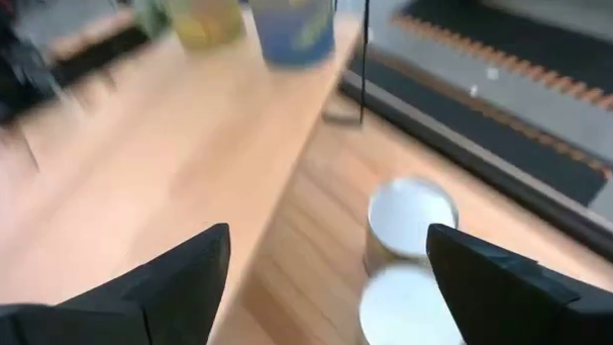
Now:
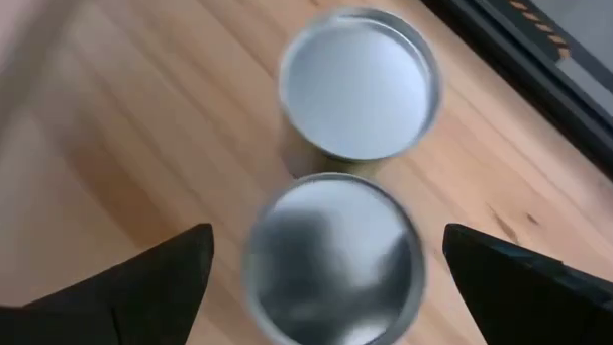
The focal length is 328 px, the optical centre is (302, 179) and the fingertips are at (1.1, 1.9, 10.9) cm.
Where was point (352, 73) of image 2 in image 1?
[409, 212]
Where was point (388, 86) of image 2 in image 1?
[429, 216]
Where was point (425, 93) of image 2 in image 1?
[451, 217]
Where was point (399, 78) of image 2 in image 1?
[435, 211]
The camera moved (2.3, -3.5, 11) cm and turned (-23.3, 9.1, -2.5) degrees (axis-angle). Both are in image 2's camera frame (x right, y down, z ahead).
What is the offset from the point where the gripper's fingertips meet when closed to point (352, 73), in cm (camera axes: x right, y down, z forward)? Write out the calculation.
In image 1: (409, 212)
Lens distortion: small
With the camera's turn undone = (409, 212) rotated by (23.3, -9.1, 2.5) degrees = (358, 80)
Disparity in y = 80 - 73 = 7 px, too small to triangulate
Depth ≈ 14.3 cm
Right of the camera = (x - centre x) * depth / focal length = (352 - 302) * 14.3 / 328 = 2.2 cm
Down from the camera = (y - centre y) * depth / focal length = (73 - 179) * 14.3 / 328 = -4.6 cm
Offset = (right, down, depth) - fingertips = (2.2, -4.6, 14.3) - (1.1, 1.9, 10.9) = (1.1, -6.5, 3.4) cm
Would the fingertips close on that exact spot? no
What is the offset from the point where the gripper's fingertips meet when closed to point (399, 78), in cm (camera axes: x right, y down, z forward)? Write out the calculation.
In image 1: (435, 211)
Lens distortion: small, but the parallax is too slight for a reliable depth
Depth ≈ 14.4 cm
Right of the camera = (x - centre x) * depth / focal length = (399 - 302) * 14.4 / 328 = 4.3 cm
Down from the camera = (y - centre y) * depth / focal length = (78 - 179) * 14.4 / 328 = -4.4 cm
Offset = (right, down, depth) - fingertips = (4.3, -4.4, 14.4) - (1.1, 1.9, 10.9) = (3.2, -6.3, 3.5) cm
Would the fingertips close on that exact spot? no
